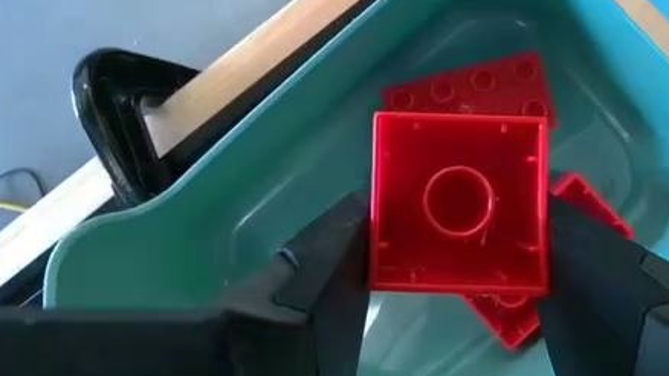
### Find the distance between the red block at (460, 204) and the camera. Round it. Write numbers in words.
four inches

